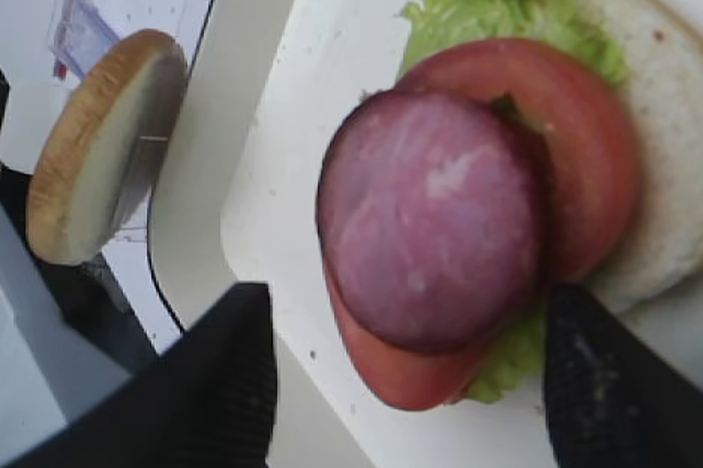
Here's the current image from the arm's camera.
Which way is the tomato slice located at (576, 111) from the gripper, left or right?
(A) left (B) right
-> (B)
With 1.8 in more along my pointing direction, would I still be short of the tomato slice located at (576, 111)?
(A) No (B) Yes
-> (A)
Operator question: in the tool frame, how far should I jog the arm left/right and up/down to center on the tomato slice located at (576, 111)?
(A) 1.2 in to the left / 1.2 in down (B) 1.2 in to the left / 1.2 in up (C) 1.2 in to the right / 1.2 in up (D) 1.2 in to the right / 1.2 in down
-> (C)
